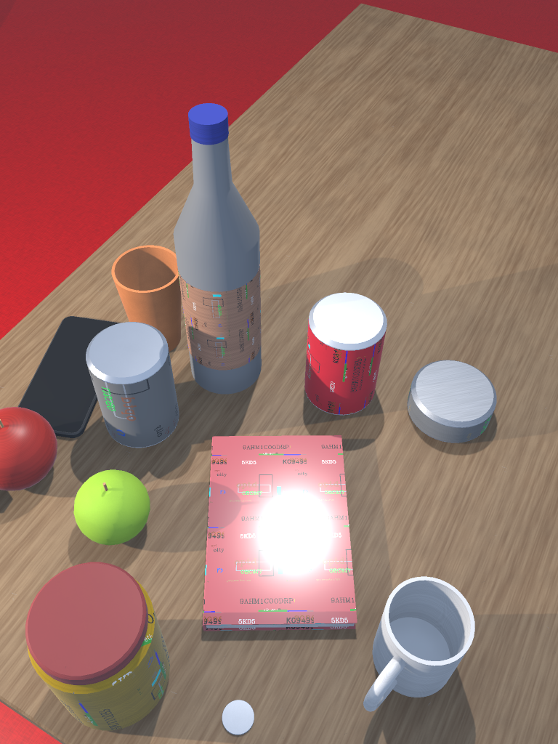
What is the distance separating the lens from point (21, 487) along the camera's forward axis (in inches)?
25.75

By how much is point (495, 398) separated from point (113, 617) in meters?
0.423

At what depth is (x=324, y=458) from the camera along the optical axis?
689 mm

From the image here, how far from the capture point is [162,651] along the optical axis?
1.750ft

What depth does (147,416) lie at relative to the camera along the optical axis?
0.671 meters

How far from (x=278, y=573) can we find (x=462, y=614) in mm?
157

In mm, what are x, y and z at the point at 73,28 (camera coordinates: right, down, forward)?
(-754, -1256, 2629)

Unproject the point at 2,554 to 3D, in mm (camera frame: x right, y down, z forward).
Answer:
(-246, 162, 640)

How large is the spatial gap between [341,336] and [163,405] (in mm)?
178

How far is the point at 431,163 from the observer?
1017mm

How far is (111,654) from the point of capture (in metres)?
0.465

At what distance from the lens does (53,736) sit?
0.558 meters

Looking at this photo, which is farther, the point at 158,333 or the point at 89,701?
the point at 158,333

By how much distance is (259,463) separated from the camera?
68.5 centimetres

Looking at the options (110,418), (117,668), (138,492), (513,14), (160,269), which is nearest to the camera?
(117,668)

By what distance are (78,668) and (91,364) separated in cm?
26.7

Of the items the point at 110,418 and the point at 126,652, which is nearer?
the point at 126,652
